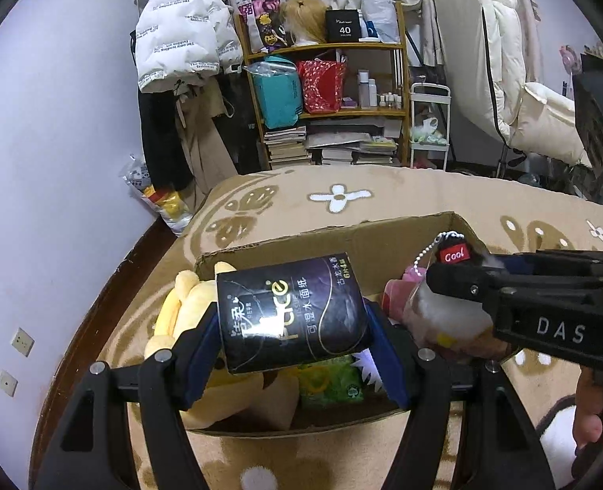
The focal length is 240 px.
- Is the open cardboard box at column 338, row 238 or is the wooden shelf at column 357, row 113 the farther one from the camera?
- The wooden shelf.
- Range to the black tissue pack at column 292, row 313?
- 99 mm.
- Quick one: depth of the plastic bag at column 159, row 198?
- 967 mm.
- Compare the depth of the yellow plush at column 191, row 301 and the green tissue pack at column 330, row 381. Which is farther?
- The green tissue pack.
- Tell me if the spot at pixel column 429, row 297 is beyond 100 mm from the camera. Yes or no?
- Yes.
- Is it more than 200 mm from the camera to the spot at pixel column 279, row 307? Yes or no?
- No.
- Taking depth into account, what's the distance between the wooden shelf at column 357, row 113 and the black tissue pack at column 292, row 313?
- 1091 mm.
